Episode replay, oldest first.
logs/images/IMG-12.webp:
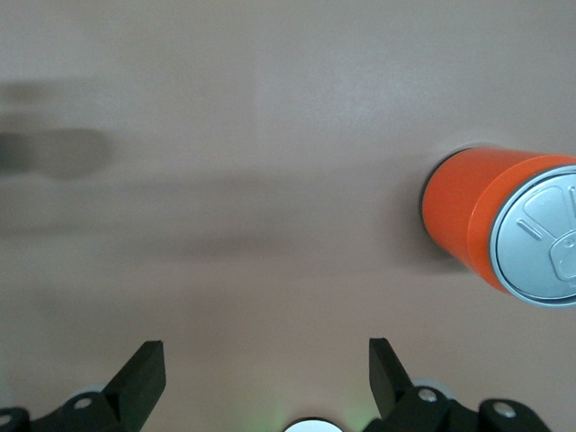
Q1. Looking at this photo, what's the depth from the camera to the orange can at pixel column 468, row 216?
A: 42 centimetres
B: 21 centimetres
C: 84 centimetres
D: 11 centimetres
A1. A: 42 centimetres

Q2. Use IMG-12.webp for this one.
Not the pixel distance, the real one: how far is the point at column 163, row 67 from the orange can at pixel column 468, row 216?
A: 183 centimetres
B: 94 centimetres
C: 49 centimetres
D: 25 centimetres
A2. C: 49 centimetres

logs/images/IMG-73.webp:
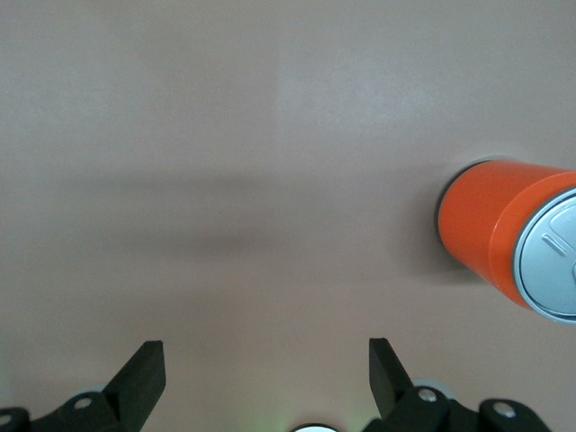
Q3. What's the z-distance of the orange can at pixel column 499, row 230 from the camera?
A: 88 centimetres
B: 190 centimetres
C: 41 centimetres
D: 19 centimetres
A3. C: 41 centimetres

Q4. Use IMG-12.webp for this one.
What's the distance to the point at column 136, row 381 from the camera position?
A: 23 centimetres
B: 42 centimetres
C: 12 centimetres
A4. C: 12 centimetres

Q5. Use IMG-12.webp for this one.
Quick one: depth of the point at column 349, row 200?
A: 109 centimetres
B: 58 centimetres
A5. B: 58 centimetres

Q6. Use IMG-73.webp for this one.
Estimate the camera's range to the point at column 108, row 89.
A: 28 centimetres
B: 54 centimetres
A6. B: 54 centimetres

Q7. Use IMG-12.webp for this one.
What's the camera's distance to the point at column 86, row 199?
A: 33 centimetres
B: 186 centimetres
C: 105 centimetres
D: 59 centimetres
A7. D: 59 centimetres

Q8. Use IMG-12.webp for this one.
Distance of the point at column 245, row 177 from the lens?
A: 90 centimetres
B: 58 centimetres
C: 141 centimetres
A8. B: 58 centimetres

